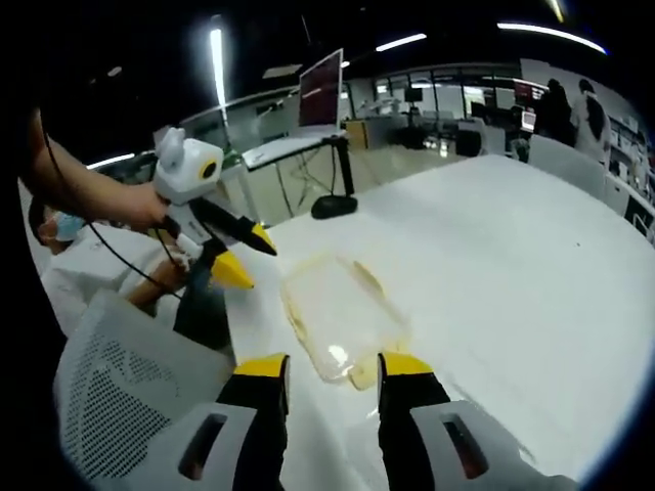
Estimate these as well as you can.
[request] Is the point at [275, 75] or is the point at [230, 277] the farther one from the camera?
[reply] The point at [275, 75].
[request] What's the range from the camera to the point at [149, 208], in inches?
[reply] 7.5 in.
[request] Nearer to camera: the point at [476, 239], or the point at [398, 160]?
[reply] The point at [476, 239].
